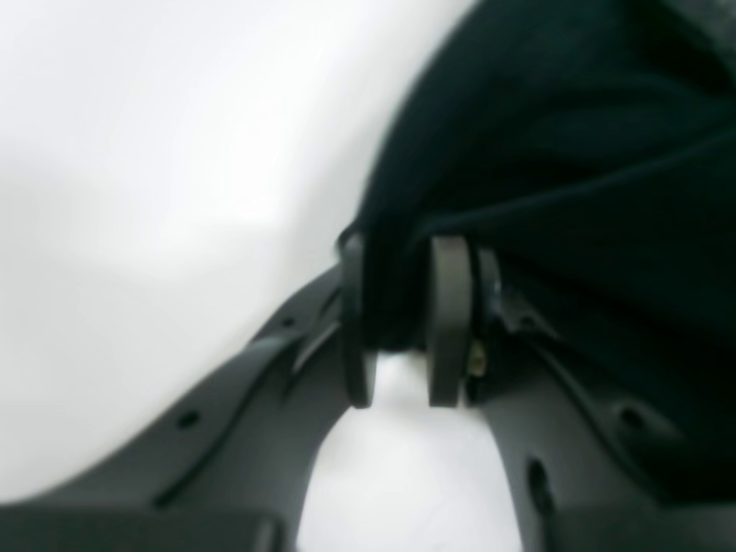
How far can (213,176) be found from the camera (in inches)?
5.89

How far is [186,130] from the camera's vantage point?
15.0 centimetres

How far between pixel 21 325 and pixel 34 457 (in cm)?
5.0

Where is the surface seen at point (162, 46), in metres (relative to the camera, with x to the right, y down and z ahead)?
(-0.069, -0.078, 0.150)

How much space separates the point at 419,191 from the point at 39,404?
0.160 metres

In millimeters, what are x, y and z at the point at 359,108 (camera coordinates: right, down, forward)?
(-2, -56, 141)

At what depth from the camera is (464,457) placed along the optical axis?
0.476 ft

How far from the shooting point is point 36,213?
161mm

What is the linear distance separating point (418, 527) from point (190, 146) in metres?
0.158

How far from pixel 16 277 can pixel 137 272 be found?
0.046 meters

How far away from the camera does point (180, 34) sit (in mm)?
149

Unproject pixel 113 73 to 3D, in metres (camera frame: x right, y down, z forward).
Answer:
(-0.086, -0.069, 0.153)

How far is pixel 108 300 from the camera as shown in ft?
0.521

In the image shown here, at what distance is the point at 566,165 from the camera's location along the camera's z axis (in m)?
0.131

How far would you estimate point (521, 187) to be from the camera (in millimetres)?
133

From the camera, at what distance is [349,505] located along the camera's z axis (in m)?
0.152

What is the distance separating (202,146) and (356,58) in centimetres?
6.0

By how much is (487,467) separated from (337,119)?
0.132m
